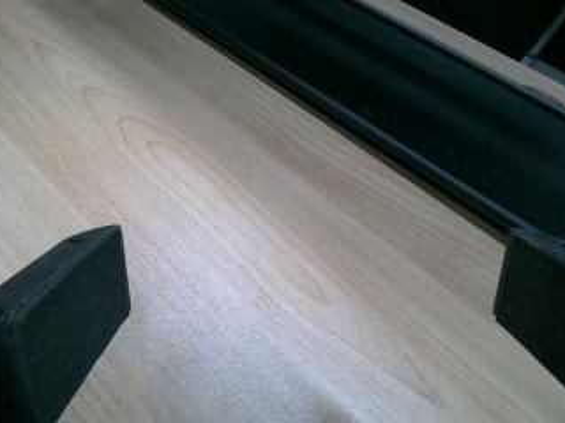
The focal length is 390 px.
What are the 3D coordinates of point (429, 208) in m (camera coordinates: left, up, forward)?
(-0.094, 0.002, 0.245)

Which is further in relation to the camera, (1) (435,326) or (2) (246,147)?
(2) (246,147)

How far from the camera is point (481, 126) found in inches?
12.35

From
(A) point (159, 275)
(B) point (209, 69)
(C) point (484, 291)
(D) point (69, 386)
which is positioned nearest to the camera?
(D) point (69, 386)

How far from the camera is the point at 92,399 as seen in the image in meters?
0.12

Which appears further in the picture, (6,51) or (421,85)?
(421,85)

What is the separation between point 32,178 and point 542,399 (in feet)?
0.83

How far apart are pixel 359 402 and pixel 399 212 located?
0.397 feet

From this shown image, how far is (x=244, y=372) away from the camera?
14.4 cm

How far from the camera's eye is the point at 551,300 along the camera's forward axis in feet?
0.26

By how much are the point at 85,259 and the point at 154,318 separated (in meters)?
0.08

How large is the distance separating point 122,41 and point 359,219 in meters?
0.22

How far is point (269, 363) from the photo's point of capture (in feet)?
0.49

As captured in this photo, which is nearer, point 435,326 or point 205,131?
point 435,326

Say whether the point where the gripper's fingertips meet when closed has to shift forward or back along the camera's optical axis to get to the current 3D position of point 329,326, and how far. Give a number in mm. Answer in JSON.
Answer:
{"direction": "forward", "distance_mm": 55}

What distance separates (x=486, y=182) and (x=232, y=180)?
0.17 m

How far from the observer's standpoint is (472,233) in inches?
9.47

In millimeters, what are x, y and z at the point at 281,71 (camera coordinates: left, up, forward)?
(1, 105, 288)

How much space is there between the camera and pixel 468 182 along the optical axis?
25.0 centimetres

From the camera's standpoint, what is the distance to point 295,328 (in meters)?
0.16

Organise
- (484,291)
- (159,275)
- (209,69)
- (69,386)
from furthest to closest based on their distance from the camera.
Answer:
(209,69) > (484,291) > (159,275) > (69,386)

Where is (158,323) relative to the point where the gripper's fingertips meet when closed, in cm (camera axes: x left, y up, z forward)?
(5.5, -3.7, 3.4)

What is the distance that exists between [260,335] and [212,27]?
261 millimetres

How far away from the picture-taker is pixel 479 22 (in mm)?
1487

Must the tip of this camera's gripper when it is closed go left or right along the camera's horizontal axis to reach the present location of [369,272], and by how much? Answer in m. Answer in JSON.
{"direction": "right", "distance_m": 0.037}

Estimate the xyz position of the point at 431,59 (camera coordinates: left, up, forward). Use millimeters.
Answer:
(-153, 157, 394)

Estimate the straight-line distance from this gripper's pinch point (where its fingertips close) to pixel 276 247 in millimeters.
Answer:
78
